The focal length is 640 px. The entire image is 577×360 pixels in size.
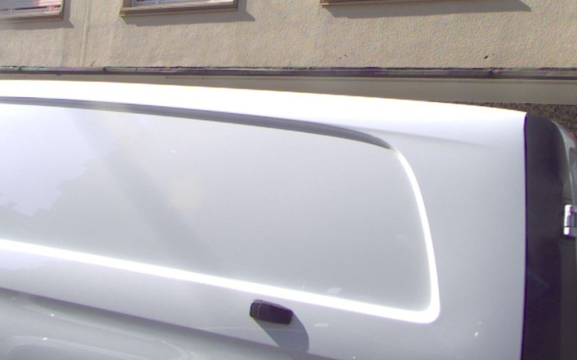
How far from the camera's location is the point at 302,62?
8774 mm

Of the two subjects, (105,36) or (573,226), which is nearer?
(573,226)

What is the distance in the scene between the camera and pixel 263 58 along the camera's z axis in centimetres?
909

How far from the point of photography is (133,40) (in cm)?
1034

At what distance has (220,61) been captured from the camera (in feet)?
31.1

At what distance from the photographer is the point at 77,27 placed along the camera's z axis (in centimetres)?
1102

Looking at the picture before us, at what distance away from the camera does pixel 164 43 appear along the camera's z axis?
32.9 feet

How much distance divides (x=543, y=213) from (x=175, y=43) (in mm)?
8894

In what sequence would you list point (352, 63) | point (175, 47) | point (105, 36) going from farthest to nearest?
point (105, 36) → point (175, 47) → point (352, 63)

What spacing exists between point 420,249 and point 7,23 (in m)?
12.1

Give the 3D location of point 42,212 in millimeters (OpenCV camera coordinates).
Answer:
(-889, 112, 2274)

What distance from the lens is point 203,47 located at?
31.7ft

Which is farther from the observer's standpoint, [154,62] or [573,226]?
[154,62]

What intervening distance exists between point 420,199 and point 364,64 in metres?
6.88

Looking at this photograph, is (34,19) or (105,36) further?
(34,19)

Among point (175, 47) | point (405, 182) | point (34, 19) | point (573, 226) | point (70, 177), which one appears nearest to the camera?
point (573, 226)

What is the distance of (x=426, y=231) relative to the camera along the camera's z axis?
5.21ft

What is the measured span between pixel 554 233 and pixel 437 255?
266 millimetres

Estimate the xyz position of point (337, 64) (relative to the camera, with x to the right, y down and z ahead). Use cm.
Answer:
(62, -147, 854)

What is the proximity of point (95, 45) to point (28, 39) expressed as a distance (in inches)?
69.0

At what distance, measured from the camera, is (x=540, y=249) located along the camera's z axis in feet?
4.90

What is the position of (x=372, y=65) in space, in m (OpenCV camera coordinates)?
(1.06, -1.41, 8.30)

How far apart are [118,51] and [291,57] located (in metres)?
3.25
